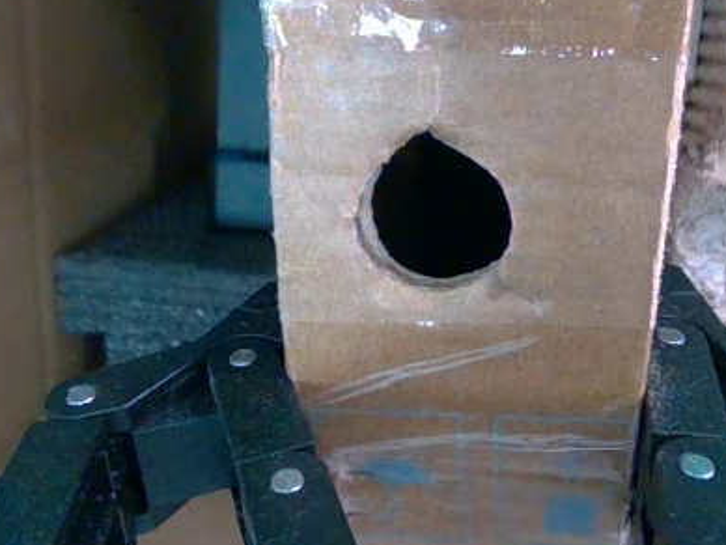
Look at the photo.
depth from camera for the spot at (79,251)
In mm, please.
About 421 millimeters from the camera.
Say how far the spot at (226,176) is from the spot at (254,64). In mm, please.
68 millimeters or so.
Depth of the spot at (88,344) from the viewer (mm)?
Around 448 millimeters.
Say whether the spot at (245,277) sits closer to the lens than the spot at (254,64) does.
yes
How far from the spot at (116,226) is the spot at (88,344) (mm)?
About 64 millimeters apart.
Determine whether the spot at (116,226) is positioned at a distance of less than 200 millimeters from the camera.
no
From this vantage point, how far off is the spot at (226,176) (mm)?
Somewhere near 473 millimeters.
